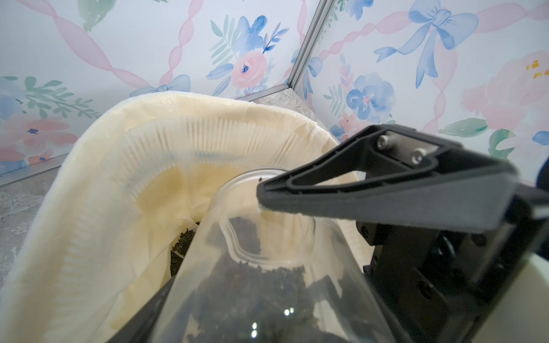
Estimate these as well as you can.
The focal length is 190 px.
**Question:** The lined bin at column 178, row 119 — depth?
**Answer:** Roughly 7.7 inches.

**Question:** Give me the depth of pixel column 165, row 179.
**Answer:** Roughly 9.9 inches.

**Question:** Compute the depth of pixel column 149, row 266 in camera coordinates.
**Answer:** Roughly 8.7 inches.

**Question:** depth from camera for pixel column 115, row 86
**Answer:** Roughly 15.4 inches.

**Question:** Length of the straight line joining pixel column 356, row 40 and the lined bin at column 178, row 119?
**Answer:** Roughly 24.1 inches.

